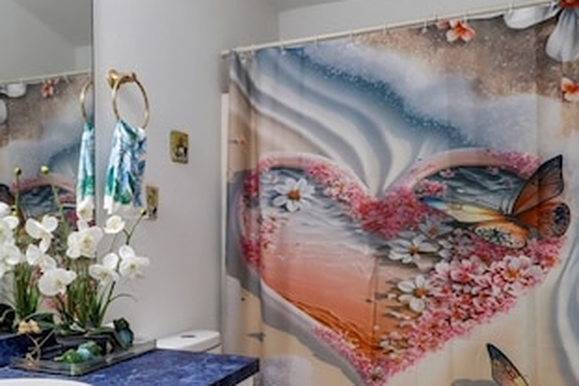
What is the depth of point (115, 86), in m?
1.689
